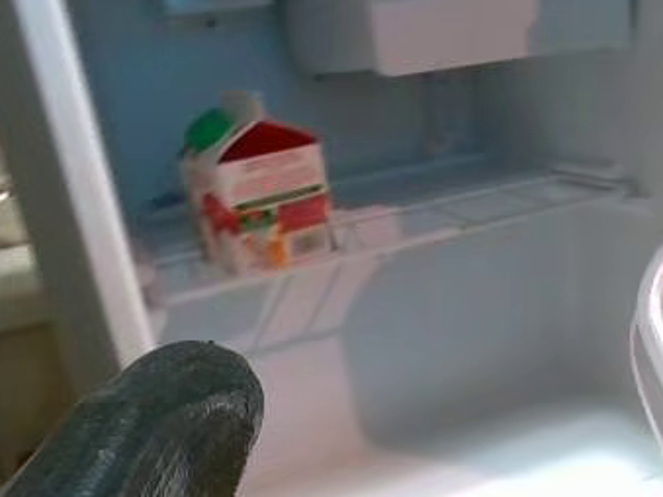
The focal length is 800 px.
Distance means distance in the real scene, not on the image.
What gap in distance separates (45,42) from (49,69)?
10 mm

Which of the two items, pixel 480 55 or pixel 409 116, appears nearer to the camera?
pixel 480 55

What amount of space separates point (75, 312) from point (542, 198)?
335 millimetres

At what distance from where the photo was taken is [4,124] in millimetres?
330

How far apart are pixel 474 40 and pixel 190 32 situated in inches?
10.42

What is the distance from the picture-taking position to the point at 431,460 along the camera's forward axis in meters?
0.567

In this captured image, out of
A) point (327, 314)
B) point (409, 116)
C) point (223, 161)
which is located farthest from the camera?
point (409, 116)

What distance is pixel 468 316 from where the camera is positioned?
23.97 inches

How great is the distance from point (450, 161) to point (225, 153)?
0.294m

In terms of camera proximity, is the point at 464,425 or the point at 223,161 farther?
the point at 464,425

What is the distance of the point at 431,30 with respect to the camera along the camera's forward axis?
1.528 feet

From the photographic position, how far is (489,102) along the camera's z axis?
0.704m

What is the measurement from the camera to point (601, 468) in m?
0.526

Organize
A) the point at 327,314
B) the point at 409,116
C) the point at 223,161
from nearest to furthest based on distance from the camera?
the point at 223,161, the point at 327,314, the point at 409,116

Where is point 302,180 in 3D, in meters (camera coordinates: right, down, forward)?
(-0.016, -0.039, 0.481)

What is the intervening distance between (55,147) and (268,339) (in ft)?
0.876

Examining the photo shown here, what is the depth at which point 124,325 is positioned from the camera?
1.178 ft

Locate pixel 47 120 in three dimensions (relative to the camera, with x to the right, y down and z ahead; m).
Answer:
(-0.110, -0.050, 0.334)

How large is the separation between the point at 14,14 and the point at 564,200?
360mm

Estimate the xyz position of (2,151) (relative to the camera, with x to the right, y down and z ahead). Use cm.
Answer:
(-12.6, -3.7, 33.1)

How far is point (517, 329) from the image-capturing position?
0.619 metres

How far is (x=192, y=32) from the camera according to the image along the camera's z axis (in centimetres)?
65.0

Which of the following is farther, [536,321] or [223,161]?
[536,321]
